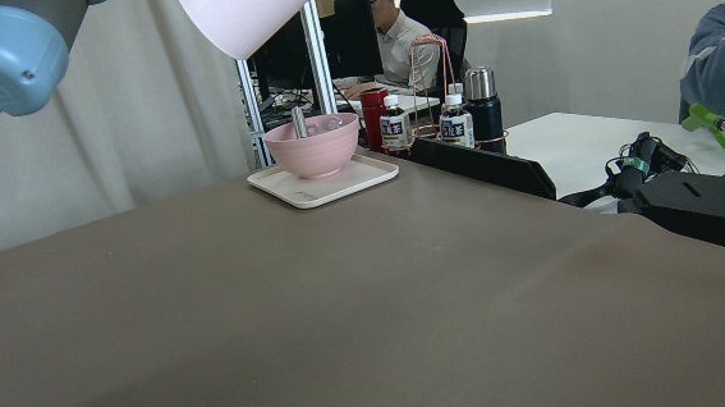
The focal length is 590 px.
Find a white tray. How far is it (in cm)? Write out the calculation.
Location: (363, 172)
Opposite edges: (264, 191), (398, 170)
Size in pixels = √((398 − 264)² + (191 − 170)²) = 136 px
Physical size ≈ 26.4 cm
Distance from the camera = focal length × physical size / size in pixels = 590 × 26.4 / 136 = 114.5 cm
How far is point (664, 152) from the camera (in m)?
0.975
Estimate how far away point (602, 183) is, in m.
1.130
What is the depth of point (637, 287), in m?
0.611
